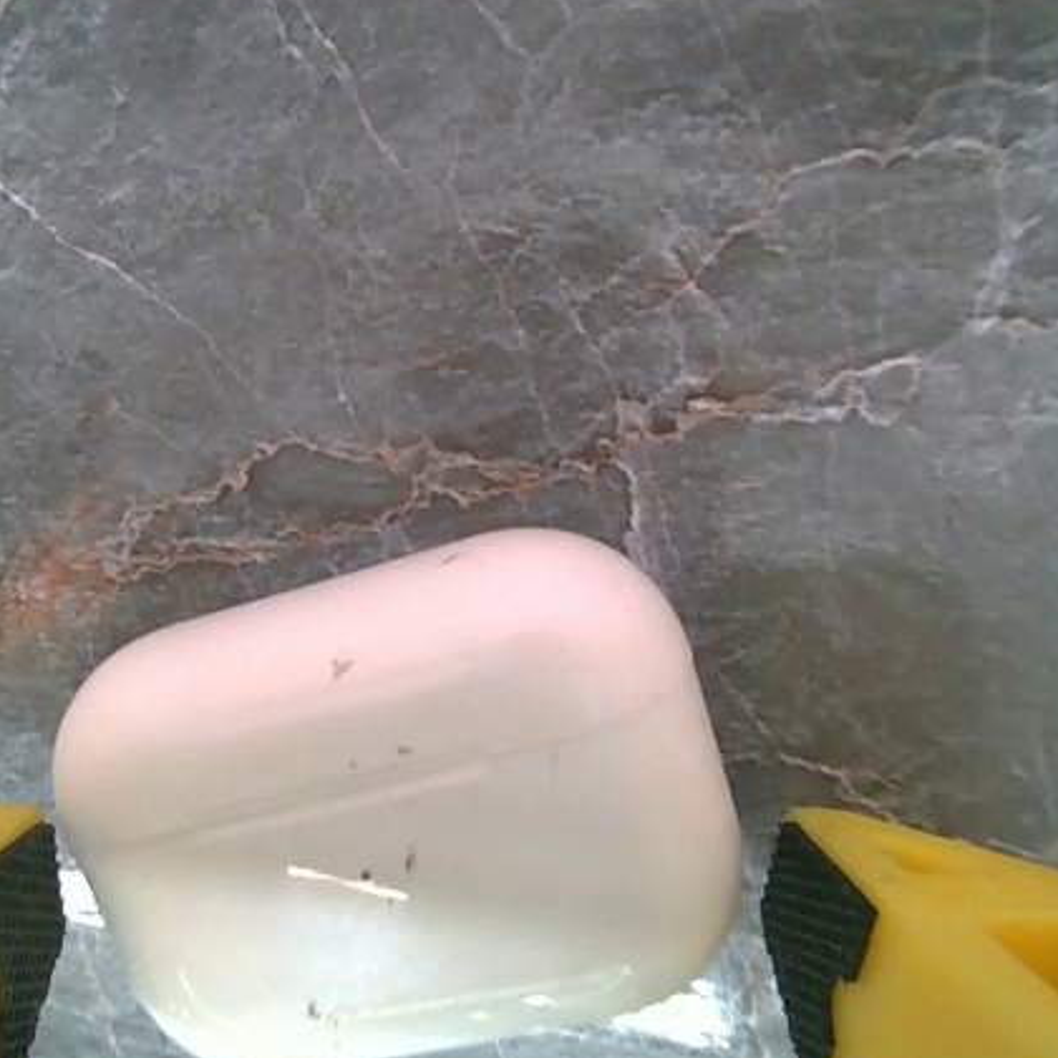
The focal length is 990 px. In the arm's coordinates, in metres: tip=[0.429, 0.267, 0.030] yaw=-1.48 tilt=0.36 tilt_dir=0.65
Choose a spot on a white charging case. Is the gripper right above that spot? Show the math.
White charging case: pixel (399, 794)
Where the gripper would land: (412, 853)
Error right in the picture ≈ 0.001 m
Error up in the picture ≈ 0.011 m
Picture right, in the arm's axes = (cos(yaw), sin(yaw)) = (cos(-1.48), sin(-1.48)) = (0.091, -0.996)
Picture up, in the arm's axes = (-sin(yaw), cos(yaw)) = (0.996, 0.091)
Move = error right × picture right + error up × picture up = 0.001 × (0.091, -0.996) + 0.011 × (0.996, 0.091) = (0.011, 0.000) m
New position = tip + move = (0.429, 0.267) + (0.011, 0.000) = (0.440, 0.267) m
Distance to move = √(0.011² + 0.000²) = 0.011 m
Lined up (within 0.02 m)? 0.011 < 0.02, so yes
